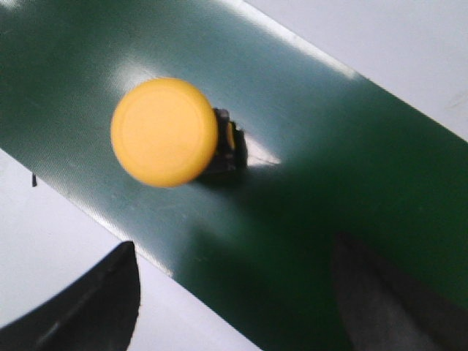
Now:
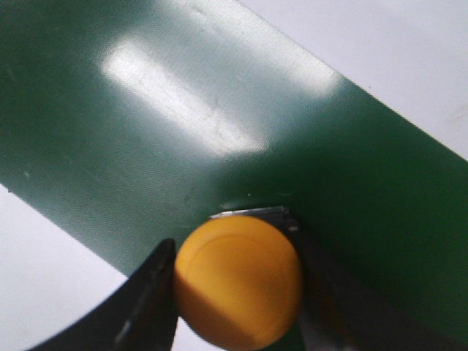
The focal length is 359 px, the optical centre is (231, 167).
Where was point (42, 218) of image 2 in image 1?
[64, 208]
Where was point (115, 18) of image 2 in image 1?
[130, 17]
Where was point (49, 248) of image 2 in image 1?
[70, 237]
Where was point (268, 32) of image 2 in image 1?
[266, 24]
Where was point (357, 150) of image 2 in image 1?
[351, 127]
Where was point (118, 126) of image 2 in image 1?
hidden
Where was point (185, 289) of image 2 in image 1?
moved
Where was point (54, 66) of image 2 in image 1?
[76, 62]
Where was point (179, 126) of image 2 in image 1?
hidden
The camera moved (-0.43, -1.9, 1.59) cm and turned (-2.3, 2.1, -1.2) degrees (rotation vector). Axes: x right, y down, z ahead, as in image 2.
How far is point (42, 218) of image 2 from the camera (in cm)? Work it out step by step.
Same point in image 1: (64, 208)
Lens distortion: small
With the camera's turn undone = (64, 208) rotated by (2.3, -2.1, 1.2) degrees = (48, 190)
Shift in y = 190 - 218 = -28 px
Pixels from centre = 190 - 167 = 23 px
Depth = (focal length * move down - pixels from centre * move ahead) / shift = (359 * (-1.9) - 23 * 1.59) / (-28) = (-682.1 - 36.57) / (-28) = -718.67 / (-28) = 25.7 cm
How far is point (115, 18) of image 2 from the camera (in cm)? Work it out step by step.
Same point in image 1: (130, 17)
Lens distortion: small
With the camera's turn undone = (130, 17) rotated by (2.3, -2.1, 1.2) degrees = (117, -4)
Shift in y = -4 - 18 = -22 px
Pixels from centre = -4 - 167 = -171 px
Depth = (focal length * move down - pixels from centre * move ahead) / shift = (359 * (-1.9) - (-171) * 1.59) / (-22) = (-682.1 - (-271.89)) / (-22) = -410.21 / (-22) = 18.6 cm
